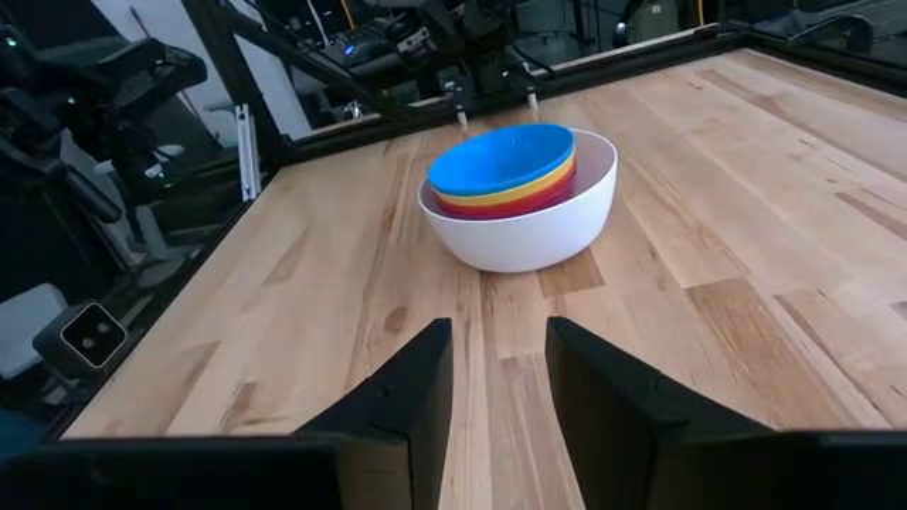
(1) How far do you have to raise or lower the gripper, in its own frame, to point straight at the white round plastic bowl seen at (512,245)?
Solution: You'd move 5.2 cm down.
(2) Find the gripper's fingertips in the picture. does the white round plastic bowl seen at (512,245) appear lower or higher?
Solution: The white round plastic bowl seen at (512,245) is higher in the picture.
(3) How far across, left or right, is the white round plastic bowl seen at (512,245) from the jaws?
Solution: Close to 2.4 cm to the right.
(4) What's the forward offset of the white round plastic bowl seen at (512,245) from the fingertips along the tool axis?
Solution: About 21.3 cm along the axis.
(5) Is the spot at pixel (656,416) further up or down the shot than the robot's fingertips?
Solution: In the shot, the spot at pixel (656,416) appears further down.
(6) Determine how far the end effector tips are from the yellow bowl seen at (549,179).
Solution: roughly 24.0 cm
